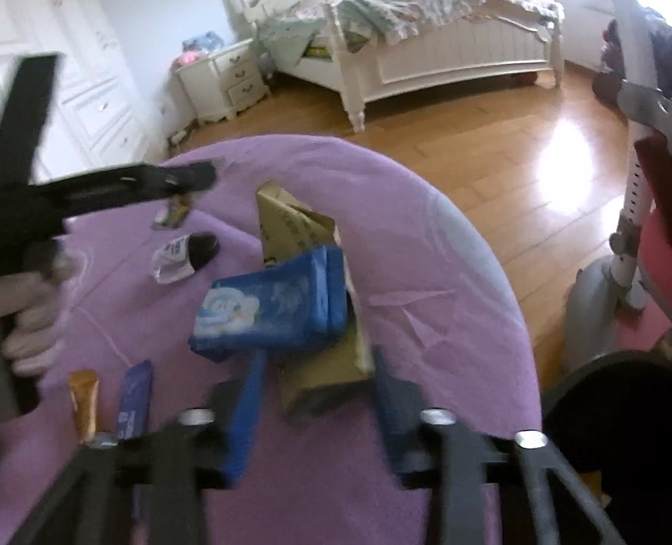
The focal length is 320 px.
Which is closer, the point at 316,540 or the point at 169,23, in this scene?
the point at 316,540

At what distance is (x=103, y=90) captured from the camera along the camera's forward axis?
3.570 ft

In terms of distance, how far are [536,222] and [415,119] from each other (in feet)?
3.027

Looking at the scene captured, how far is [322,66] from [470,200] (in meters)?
1.186

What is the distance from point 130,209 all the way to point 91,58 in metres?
1.580

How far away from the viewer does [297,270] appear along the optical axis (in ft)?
0.439

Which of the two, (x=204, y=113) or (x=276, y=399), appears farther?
(x=204, y=113)

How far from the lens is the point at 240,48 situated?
2.094 metres

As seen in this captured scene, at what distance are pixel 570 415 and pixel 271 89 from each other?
307.5 cm

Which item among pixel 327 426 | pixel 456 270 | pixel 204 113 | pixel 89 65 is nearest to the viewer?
pixel 327 426

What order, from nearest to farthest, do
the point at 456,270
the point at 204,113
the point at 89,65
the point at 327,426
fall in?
the point at 327,426, the point at 456,270, the point at 89,65, the point at 204,113

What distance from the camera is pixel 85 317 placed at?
0.674 ft

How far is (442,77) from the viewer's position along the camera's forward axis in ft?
4.867

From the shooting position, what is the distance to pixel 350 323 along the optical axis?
12.2 centimetres

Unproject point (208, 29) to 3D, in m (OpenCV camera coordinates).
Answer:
(-1.123, -2.285, 2.162)

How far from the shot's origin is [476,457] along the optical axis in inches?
2.38

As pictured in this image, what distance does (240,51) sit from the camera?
2.109m

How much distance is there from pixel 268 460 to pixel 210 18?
3373mm

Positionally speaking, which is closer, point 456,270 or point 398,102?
point 456,270

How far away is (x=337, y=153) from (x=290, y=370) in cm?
19.0

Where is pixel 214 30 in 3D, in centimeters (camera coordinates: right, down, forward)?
(-108.4, -230.7, 220.8)

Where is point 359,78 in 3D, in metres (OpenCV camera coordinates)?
(0.130, -0.948, 1.354)

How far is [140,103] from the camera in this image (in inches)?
67.17
